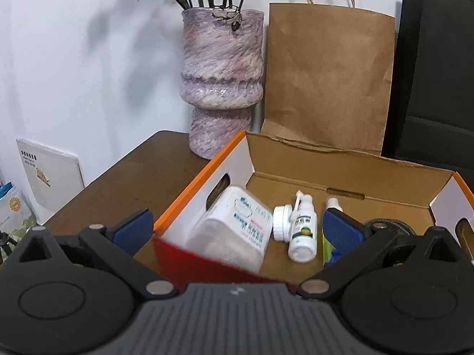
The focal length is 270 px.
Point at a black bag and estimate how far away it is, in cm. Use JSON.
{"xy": [456, 112], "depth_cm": 29.8}
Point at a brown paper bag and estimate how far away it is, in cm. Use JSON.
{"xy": [329, 56], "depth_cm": 37.5}
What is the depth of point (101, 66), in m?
0.569
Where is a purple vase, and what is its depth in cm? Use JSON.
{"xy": [223, 64], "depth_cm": 36.0}
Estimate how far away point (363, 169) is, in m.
0.345
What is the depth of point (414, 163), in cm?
31.5
